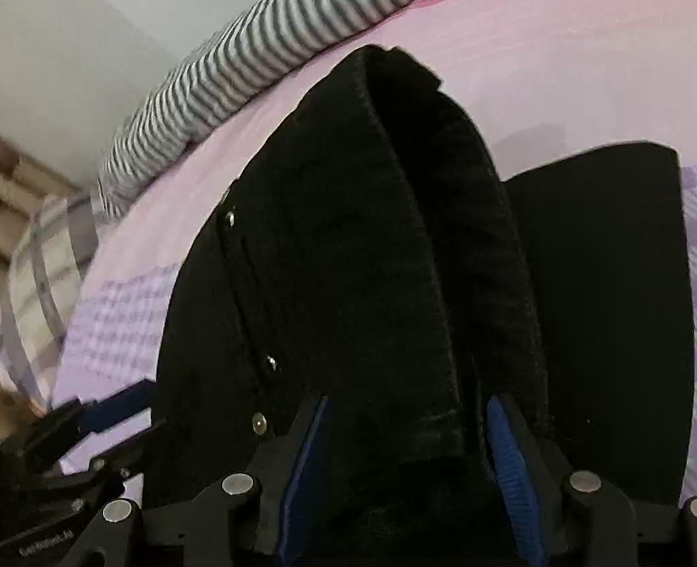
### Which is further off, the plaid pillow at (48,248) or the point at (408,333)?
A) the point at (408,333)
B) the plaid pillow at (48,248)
B) the plaid pillow at (48,248)

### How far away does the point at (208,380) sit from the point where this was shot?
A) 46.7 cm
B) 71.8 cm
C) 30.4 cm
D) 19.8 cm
D) 19.8 cm

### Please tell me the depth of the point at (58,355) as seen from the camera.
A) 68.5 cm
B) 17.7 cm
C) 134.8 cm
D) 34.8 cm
A) 68.5 cm

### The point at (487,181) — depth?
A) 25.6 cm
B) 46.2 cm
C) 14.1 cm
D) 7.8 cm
C) 14.1 cm

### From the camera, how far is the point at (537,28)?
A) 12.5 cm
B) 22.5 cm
B) 22.5 cm

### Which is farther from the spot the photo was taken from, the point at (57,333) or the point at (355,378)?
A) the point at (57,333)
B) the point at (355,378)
A) the point at (57,333)

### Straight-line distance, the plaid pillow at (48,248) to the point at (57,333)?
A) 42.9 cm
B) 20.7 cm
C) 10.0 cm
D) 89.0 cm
B) 20.7 cm

